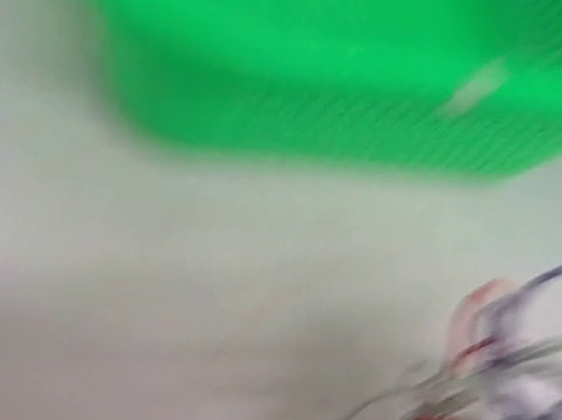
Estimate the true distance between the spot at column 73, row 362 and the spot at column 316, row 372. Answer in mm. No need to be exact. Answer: 85 mm.
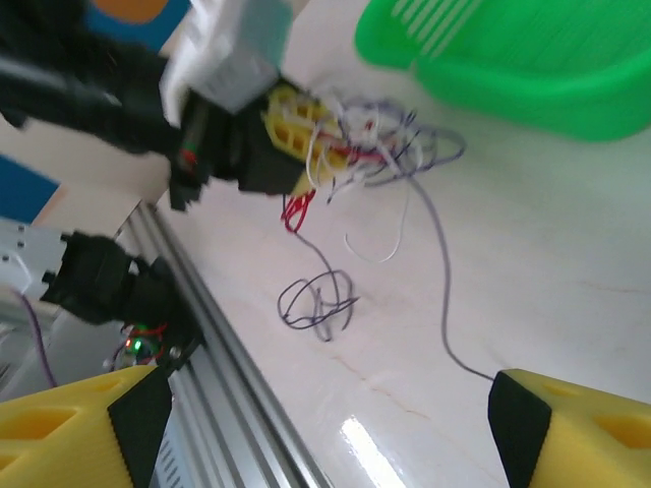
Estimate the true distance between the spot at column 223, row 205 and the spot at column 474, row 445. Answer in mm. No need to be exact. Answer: 433 mm.
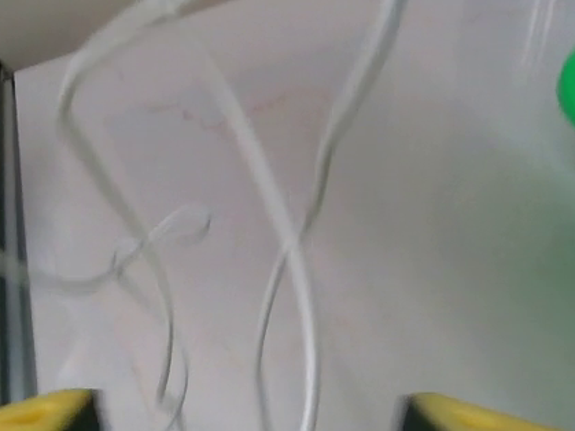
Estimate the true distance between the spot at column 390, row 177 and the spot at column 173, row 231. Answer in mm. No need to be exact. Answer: 147 mm.
